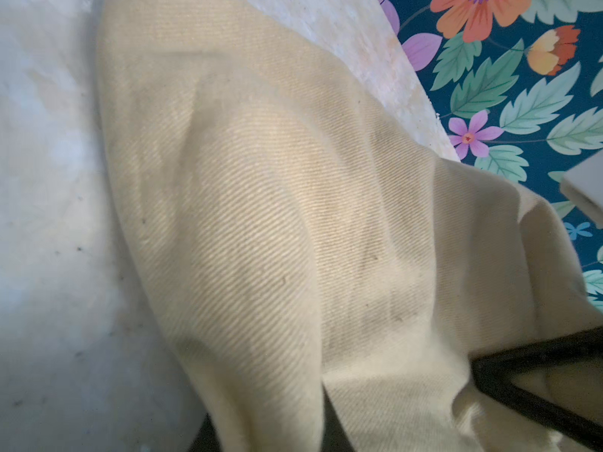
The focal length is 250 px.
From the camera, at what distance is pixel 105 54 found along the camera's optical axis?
0.08 meters

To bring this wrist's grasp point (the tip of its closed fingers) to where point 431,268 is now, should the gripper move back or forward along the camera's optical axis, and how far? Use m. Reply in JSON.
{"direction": "forward", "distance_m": 0.040}

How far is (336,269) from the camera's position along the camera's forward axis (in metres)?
0.10

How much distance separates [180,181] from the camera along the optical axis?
6.9 cm

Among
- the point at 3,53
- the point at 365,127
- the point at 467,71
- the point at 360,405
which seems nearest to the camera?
the point at 3,53

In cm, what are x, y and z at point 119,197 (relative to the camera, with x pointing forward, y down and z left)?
(6.8, -0.8, 5.2)

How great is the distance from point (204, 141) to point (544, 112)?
438mm

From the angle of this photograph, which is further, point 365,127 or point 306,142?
point 365,127

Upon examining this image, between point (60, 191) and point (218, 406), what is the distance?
0.233 feet

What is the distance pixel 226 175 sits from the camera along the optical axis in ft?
0.23

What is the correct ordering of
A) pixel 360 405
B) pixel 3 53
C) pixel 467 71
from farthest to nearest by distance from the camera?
pixel 467 71 > pixel 360 405 > pixel 3 53

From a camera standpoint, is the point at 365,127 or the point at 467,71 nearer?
the point at 365,127

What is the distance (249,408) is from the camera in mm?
60

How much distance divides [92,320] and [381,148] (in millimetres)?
142

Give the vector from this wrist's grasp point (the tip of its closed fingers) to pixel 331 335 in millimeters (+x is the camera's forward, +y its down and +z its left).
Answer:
(3, -12, -20)

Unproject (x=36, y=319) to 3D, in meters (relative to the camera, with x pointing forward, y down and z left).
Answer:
(0.058, 0.023, 0.068)

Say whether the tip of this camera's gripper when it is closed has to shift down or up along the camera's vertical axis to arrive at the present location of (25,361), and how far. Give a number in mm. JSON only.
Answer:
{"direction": "up", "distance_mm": 19}

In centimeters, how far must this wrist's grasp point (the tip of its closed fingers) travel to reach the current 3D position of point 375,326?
4.4

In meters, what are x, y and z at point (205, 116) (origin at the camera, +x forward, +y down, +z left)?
(0.075, -0.032, 0.030)

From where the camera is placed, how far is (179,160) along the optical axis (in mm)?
70

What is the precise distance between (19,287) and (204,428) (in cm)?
5.8

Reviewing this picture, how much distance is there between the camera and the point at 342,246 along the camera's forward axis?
10.4 cm

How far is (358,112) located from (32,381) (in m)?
0.16

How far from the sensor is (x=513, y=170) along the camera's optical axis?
39.2 centimetres

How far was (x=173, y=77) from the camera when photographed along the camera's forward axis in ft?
0.26

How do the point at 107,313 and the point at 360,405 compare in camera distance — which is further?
the point at 360,405

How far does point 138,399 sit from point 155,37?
112mm
